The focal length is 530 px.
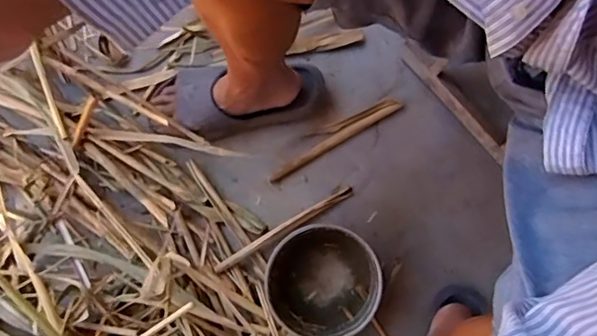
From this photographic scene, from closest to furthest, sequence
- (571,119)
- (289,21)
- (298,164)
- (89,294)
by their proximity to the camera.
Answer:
1. (571,119)
2. (289,21)
3. (89,294)
4. (298,164)

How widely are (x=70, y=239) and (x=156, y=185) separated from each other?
0.15 meters

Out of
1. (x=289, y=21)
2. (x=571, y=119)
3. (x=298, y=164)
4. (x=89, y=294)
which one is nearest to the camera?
(x=571, y=119)

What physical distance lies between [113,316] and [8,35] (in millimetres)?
557

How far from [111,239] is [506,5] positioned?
0.65m

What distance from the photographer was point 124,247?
0.78 metres

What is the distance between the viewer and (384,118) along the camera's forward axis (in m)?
0.84

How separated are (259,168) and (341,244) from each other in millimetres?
173

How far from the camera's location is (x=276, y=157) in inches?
32.52

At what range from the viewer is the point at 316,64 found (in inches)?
33.58

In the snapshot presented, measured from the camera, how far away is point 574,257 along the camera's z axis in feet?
1.25

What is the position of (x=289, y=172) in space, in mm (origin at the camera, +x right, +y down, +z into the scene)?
(-13, 8, 823)

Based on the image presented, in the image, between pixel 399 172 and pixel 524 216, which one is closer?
pixel 524 216

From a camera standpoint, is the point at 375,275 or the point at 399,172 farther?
the point at 399,172

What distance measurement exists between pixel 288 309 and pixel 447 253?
0.855 ft

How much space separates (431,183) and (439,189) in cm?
1.5

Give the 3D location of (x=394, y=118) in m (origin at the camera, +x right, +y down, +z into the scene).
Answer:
(0.154, -0.079, 0.840)

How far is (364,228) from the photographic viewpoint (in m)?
0.81

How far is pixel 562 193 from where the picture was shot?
17.13 inches

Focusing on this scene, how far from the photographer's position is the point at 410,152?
32.75 inches

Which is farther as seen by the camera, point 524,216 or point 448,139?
point 448,139

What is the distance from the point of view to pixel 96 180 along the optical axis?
0.84 m

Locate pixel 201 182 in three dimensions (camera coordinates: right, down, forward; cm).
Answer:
(-14.8, 2.2, 81.7)
